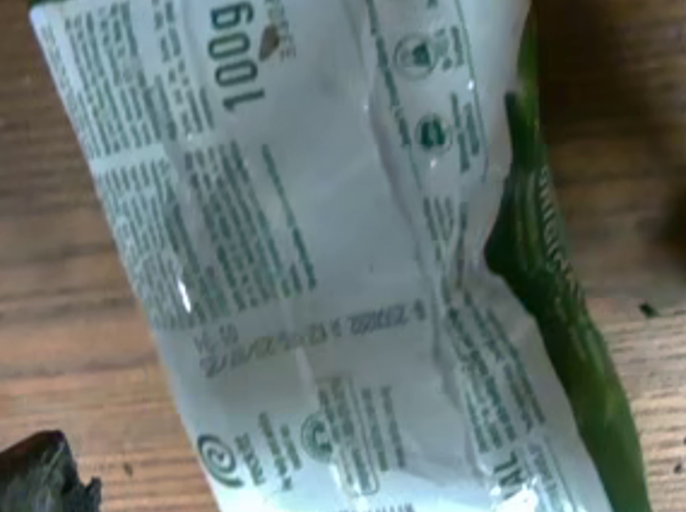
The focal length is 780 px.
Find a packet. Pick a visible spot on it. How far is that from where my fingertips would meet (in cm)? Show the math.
Where the fingertips would meet: at (441, 476), depth ≈ 9.5 cm
Packet: at (292, 68), depth ≈ 8.2 cm
Ahead = object depth − fingertip depth = 8.2 − 9.5 = -1.3 cm
Right of the fingertips ≈ -1.6 cm
Down from the fingertips ≈ -4.8 cm
Distance = √(ahead² + right² + down²) = √((-1.3)² + (-1.6)² + (-4.8)²) = 5.2 cm
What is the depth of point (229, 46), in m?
0.082
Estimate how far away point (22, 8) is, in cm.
11.4
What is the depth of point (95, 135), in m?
0.087
